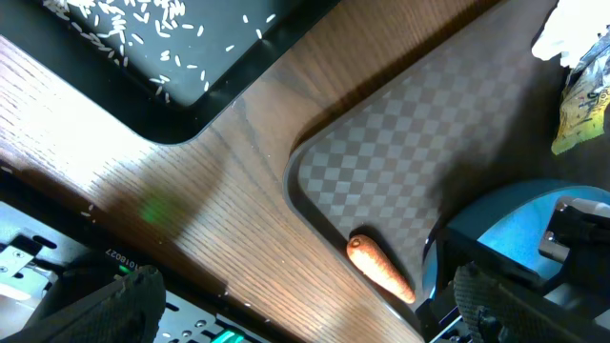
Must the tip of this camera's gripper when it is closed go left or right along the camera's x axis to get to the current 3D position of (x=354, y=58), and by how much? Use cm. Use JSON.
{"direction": "right", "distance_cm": 3.4}

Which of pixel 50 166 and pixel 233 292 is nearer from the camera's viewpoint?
pixel 50 166

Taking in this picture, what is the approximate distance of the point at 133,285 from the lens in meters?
0.083

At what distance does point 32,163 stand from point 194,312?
6.86 inches

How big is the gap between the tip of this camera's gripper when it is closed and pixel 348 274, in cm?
25.2

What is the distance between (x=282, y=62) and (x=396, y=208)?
16.8cm

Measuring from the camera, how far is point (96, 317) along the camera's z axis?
70mm

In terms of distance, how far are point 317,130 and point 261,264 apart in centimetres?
14.6

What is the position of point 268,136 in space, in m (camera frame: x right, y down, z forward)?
(-0.029, -0.027, 0.234)

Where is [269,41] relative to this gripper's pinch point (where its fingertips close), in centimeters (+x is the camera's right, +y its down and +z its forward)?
(-2.3, -11.6, 9.9)

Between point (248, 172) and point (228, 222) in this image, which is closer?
point (248, 172)

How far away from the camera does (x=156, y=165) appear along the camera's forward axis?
0.229 metres

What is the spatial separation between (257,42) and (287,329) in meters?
0.312

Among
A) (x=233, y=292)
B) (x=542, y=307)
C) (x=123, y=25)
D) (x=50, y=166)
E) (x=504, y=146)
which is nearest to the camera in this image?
(x=542, y=307)

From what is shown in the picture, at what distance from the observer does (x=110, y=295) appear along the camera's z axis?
75 mm

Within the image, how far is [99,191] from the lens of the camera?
0.231 metres

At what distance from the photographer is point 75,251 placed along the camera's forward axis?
22.3 centimetres

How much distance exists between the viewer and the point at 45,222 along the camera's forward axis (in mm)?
210

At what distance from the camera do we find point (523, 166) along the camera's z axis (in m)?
0.291

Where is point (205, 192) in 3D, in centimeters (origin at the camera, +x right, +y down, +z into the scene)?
(-8.2, 1.6, 24.8)

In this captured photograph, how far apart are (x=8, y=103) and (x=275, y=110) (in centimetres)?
16.6

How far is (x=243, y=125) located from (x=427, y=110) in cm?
14.3

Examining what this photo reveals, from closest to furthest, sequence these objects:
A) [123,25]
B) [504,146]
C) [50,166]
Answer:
[123,25] < [50,166] < [504,146]

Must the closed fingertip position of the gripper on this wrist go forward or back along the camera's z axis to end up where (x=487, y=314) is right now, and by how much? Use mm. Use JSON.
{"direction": "back", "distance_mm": 19}

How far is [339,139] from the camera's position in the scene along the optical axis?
0.245 metres

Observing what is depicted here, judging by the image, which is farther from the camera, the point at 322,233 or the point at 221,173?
the point at 322,233

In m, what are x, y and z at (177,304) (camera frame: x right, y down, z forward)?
(-0.114, 0.117, 0.272)
